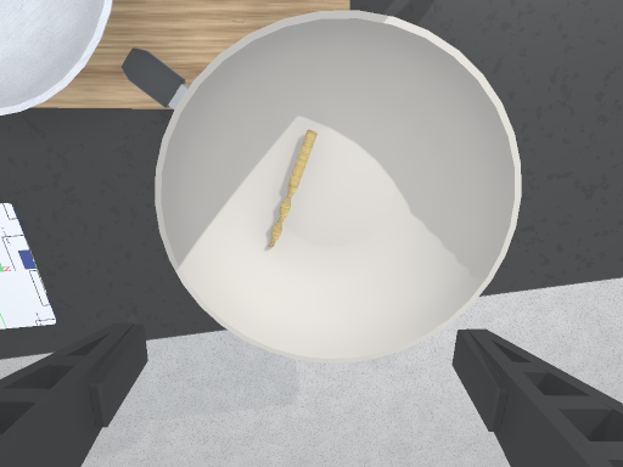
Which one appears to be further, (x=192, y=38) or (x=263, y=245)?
(x=263, y=245)

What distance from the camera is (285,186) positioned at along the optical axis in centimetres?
23.8

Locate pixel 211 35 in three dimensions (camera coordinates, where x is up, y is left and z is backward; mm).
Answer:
(104, 53, -213)

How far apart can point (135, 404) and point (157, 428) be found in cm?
11.7

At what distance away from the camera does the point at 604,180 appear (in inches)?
9.49

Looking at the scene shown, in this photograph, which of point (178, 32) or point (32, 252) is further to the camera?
point (32, 252)

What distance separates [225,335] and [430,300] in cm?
106.8

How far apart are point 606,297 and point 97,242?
4.441ft

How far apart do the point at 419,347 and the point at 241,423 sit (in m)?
0.632

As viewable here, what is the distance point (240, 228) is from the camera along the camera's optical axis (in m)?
0.240

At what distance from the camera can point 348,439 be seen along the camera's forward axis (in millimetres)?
1363

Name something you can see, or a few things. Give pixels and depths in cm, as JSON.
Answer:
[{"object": "bowl", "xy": [363, 195], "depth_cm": 24.0}, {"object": "plug", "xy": [153, 78], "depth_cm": 21.1}]

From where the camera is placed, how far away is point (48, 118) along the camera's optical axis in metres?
0.229

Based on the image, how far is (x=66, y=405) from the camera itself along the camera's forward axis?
0.228ft

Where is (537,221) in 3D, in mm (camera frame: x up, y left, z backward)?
(7, -139, -250)

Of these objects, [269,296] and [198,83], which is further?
[269,296]

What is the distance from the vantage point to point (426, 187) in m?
0.234

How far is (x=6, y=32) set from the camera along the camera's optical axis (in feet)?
0.685
